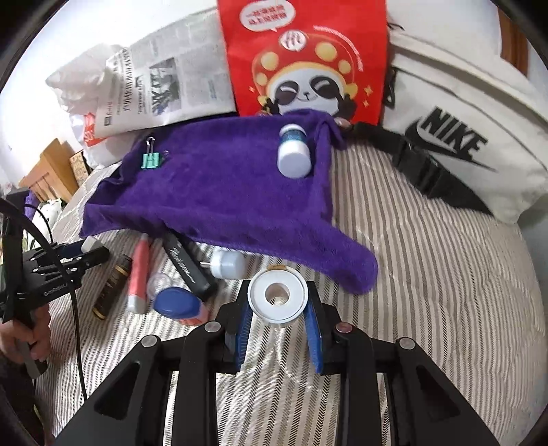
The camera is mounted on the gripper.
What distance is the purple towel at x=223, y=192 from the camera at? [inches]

9.1in.

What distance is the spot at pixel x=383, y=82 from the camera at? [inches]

8.3in.

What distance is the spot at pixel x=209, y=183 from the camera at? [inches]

9.6in.

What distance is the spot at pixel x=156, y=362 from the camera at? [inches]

2.1in.

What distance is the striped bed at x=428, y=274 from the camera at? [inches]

5.9in.

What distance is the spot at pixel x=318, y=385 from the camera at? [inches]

4.4in.

